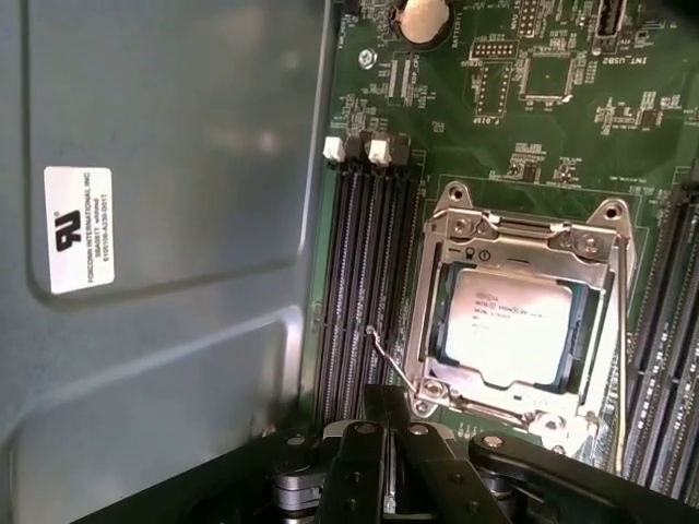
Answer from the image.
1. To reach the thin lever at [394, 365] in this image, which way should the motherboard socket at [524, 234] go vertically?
down
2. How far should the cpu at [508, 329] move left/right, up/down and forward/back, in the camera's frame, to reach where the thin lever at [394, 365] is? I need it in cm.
4.0 left / 2.0 down / 2.9 forward
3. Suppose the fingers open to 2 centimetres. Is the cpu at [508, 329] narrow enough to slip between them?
no
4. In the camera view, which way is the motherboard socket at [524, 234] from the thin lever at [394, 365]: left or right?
right
